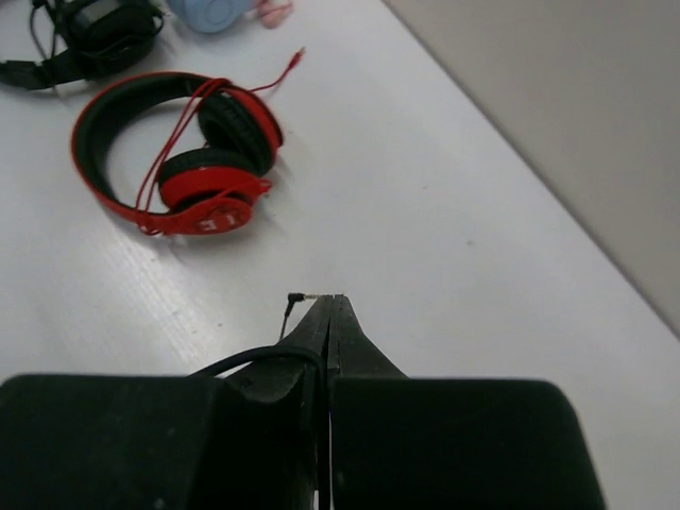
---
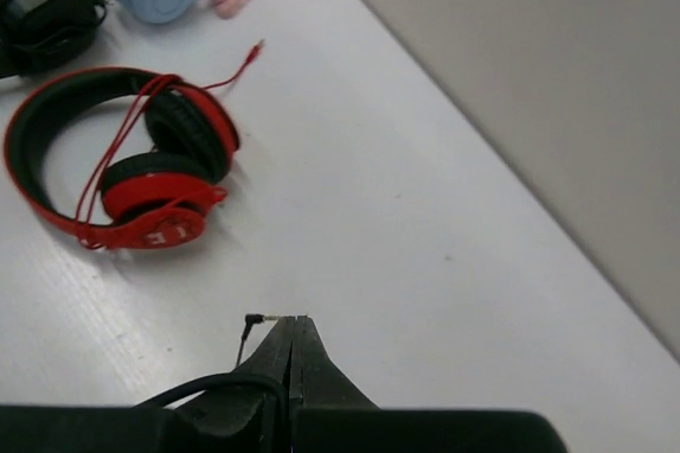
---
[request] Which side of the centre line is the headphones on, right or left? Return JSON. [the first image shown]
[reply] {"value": "left"}
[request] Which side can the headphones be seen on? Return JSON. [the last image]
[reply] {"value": "left"}
